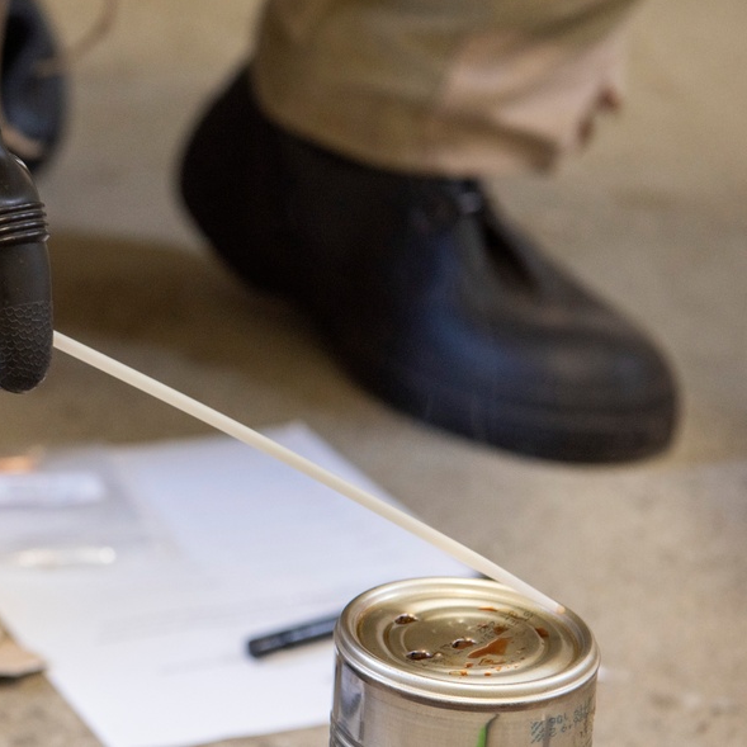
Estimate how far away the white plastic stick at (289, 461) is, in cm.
122.4
